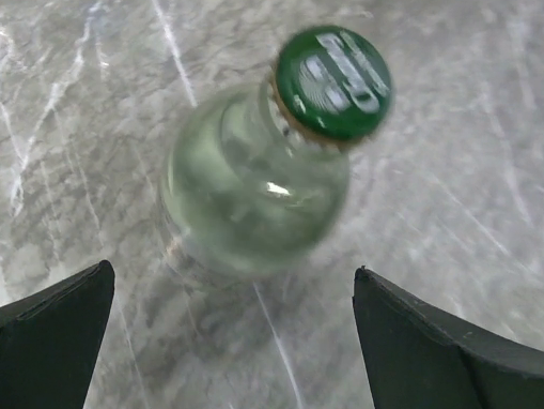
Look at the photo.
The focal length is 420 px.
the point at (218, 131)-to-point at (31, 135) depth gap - 11 cm
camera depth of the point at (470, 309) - 28 cm
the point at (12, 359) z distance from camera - 8 cm
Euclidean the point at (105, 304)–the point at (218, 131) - 7 cm
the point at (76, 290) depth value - 11 cm
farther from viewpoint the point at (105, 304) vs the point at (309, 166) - the point at (105, 304)
